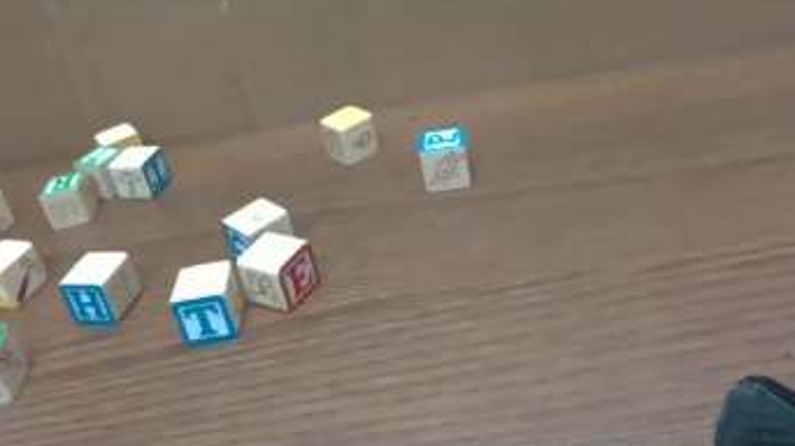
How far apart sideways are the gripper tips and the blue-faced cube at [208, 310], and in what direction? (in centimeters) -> left: 8.2 centimeters
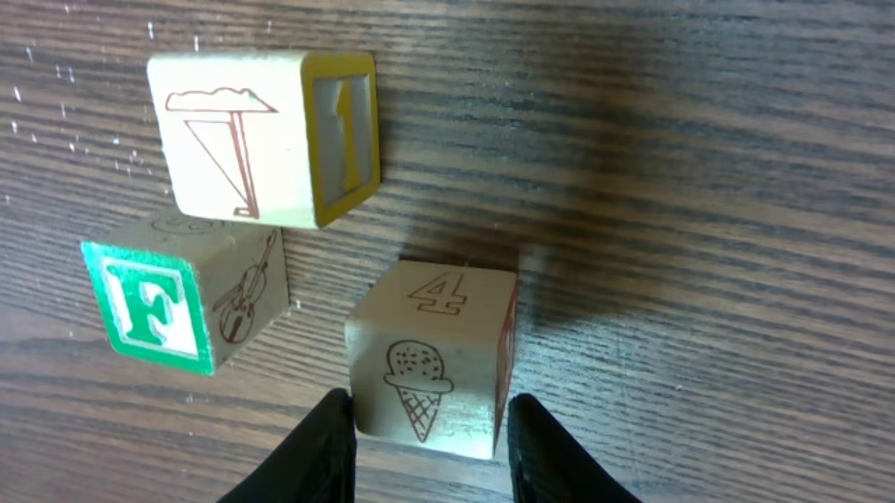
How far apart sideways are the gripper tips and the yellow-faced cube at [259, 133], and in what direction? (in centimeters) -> left: 3.1 centimeters
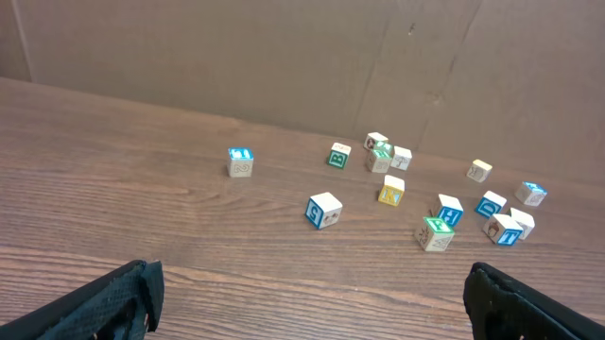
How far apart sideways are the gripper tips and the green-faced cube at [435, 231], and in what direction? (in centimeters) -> right: 16.0 centimeters
